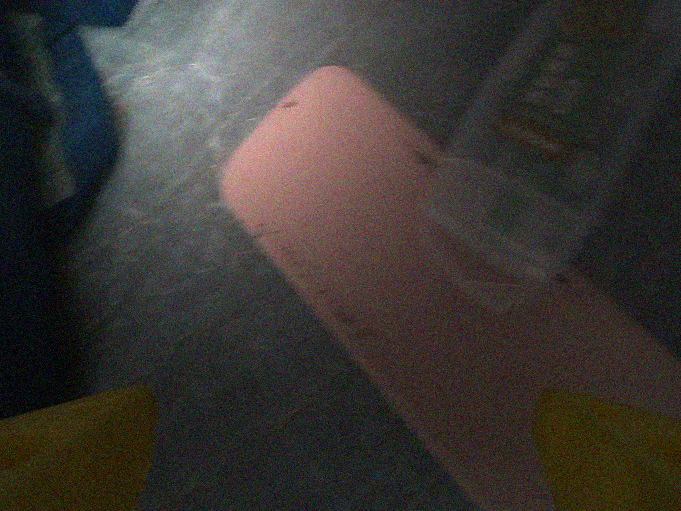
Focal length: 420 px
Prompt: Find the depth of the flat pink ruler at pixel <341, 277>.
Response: ~137 mm

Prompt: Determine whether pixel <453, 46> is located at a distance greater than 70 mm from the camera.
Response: Yes

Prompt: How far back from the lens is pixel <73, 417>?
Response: ~75 mm

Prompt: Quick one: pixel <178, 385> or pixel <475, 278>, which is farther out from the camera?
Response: Pixel <178, 385>

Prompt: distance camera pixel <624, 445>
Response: ~66 mm

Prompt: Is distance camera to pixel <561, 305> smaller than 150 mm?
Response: Yes

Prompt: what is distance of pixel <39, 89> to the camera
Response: ~233 mm

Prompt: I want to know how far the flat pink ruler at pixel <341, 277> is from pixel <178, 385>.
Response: ~99 mm

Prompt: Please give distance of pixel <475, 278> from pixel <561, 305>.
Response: ~28 mm

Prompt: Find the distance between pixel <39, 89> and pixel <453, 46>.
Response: ~227 mm

